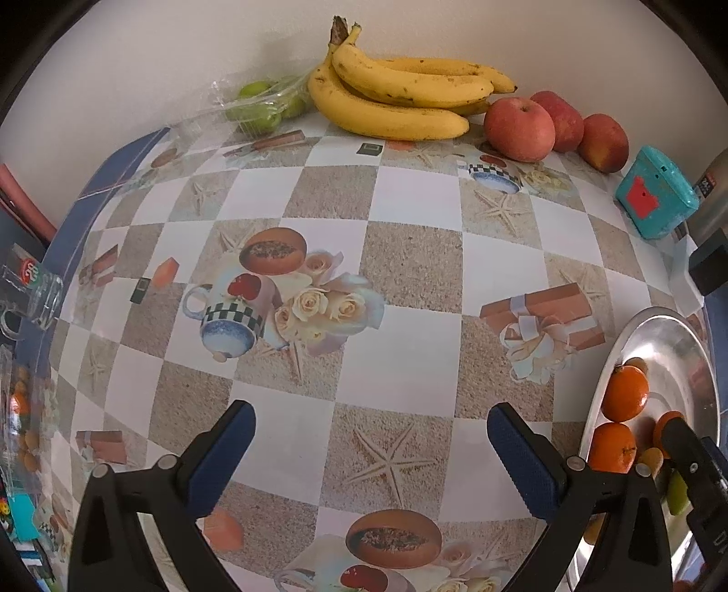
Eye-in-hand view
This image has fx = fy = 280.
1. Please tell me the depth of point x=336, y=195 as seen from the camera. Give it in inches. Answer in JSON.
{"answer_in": 7.8}
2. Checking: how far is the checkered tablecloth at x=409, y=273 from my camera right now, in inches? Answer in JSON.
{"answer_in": 6.8}
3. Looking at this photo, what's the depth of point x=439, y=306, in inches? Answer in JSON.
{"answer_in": 6.5}
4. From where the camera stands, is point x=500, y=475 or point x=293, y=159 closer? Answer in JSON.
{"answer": "point x=500, y=475"}
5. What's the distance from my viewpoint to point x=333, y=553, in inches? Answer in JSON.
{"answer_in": 4.5}
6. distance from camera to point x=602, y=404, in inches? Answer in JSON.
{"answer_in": 4.7}
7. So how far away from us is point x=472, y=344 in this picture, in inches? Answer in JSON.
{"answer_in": 6.1}
